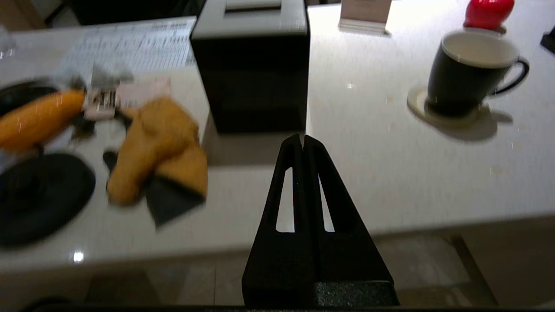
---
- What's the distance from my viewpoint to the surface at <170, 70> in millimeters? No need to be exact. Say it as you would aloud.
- five hundred seven millimetres
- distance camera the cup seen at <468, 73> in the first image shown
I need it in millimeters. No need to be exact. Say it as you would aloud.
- three hundred fifty-eight millimetres
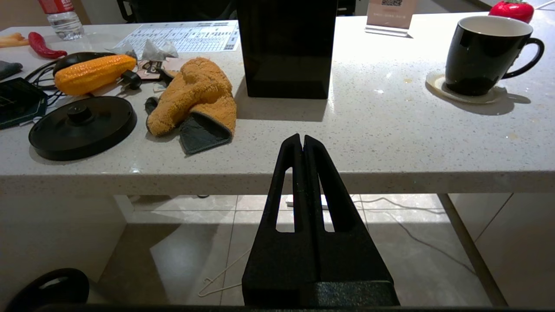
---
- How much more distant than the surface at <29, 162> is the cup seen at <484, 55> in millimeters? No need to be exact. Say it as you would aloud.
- seventy-nine millimetres
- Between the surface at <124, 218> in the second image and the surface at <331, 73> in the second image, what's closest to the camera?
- the surface at <331, 73> in the second image
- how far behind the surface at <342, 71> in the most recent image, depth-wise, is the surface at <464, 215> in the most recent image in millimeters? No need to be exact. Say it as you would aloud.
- six hundred fifty-two millimetres
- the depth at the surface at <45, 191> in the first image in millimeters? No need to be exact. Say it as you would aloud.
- three hundred six millimetres
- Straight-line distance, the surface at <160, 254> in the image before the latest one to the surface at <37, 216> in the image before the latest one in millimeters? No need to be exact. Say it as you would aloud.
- one hundred twenty-nine millimetres
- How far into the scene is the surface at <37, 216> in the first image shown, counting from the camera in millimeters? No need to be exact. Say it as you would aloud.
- two hundred eighty-four millimetres
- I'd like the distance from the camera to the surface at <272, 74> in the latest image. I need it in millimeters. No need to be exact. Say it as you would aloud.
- four hundred eleven millimetres
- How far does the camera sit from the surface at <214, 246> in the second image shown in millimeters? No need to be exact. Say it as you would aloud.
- one thousand one hundred eighty-one millimetres
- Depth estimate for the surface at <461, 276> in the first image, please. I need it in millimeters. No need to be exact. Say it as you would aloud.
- one thousand twenty-four millimetres
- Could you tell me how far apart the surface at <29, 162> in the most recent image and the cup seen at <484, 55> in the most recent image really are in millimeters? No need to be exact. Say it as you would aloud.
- five hundred ninety millimetres
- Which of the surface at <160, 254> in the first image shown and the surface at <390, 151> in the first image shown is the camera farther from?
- the surface at <390, 151> in the first image shown
